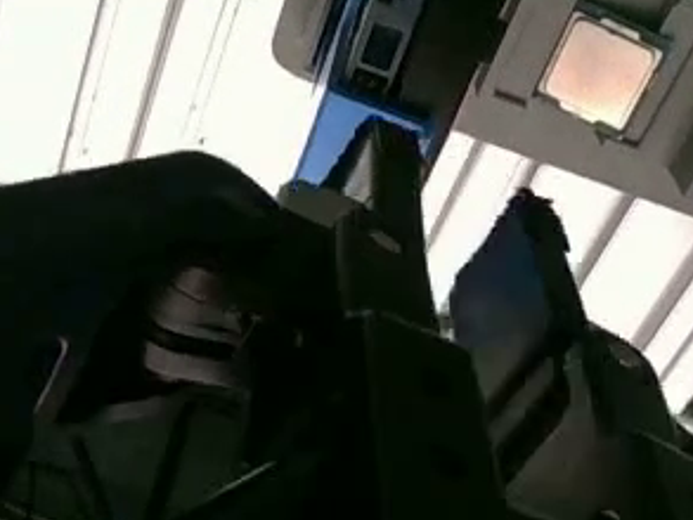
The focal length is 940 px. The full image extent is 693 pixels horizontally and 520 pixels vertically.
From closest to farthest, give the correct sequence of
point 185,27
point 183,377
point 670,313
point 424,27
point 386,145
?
point 183,377
point 386,145
point 424,27
point 185,27
point 670,313

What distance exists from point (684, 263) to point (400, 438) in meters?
0.317

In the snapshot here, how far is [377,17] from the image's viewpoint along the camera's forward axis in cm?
16.8

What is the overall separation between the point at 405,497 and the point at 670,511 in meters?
0.029

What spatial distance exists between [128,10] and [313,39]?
7.0cm

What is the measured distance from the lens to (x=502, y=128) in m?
0.334

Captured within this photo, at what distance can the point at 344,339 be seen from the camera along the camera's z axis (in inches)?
3.74

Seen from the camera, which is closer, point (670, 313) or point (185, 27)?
point (185, 27)

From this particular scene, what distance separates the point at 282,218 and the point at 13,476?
50mm

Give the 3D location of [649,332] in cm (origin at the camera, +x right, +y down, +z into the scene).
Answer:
(12.7, 3.0, 38.7)

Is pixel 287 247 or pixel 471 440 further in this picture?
pixel 287 247

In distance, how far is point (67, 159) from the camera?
36.4cm

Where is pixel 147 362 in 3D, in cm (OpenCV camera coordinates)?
(-2.2, 1.1, 10.3)

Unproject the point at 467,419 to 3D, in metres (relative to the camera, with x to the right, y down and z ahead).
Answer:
(0.011, 0.015, 0.087)

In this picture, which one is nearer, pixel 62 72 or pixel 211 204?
pixel 211 204

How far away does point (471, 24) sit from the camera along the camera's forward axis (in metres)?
0.168

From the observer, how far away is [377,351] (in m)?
0.090

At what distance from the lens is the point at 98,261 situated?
92mm

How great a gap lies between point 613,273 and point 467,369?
0.296m

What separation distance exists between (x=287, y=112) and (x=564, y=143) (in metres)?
0.101

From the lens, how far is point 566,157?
33.8cm

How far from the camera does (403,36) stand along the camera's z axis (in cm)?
16.9

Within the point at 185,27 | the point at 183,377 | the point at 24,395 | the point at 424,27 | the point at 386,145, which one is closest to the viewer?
the point at 24,395
